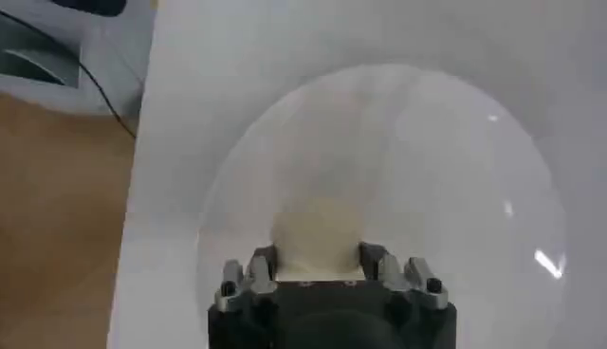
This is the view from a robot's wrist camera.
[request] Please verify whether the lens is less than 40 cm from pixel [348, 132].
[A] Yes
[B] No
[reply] A
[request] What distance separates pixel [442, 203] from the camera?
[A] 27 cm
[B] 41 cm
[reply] A
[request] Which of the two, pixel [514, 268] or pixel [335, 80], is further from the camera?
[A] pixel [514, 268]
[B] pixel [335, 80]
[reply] A
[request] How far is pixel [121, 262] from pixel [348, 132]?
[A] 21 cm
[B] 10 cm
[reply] A
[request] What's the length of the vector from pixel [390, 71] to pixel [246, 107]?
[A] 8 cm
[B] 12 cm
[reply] B
